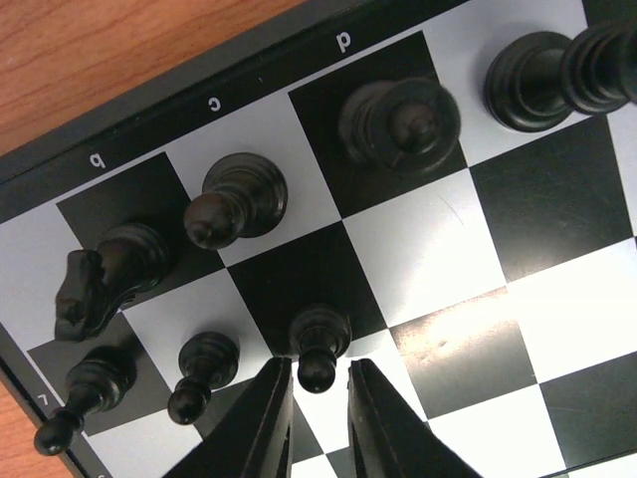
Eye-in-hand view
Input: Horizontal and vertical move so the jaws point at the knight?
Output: left: 4.3 centimetres, up: 3.2 centimetres
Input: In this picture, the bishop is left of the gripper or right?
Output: left
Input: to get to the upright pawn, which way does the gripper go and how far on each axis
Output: left: 0.1 centimetres, up: 1.3 centimetres, back: 0.0 centimetres
